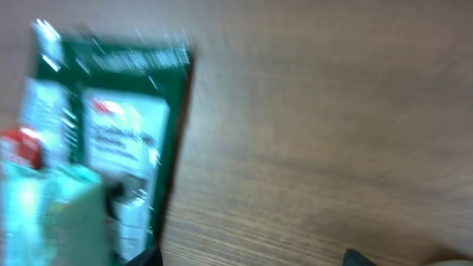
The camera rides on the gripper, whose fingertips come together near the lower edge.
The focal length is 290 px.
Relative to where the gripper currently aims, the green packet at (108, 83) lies 10.2 centimeters to the left and 3.6 centimeters up.
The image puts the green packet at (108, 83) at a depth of 20.1 centimeters.
